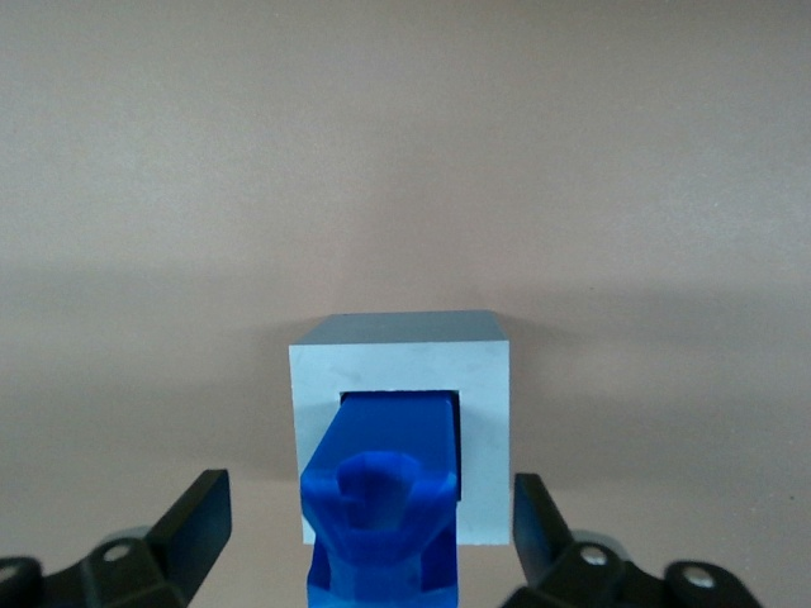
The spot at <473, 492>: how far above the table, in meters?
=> 0.076 m
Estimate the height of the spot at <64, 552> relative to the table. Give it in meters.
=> 0.000 m
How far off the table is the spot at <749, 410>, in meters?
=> 0.000 m
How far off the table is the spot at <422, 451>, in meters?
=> 0.123 m
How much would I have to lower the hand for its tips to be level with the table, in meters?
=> 0.124 m
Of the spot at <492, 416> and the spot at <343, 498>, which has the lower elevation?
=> The spot at <492, 416>
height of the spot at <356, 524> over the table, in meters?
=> 0.135 m
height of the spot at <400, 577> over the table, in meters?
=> 0.140 m
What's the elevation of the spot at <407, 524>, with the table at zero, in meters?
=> 0.137 m
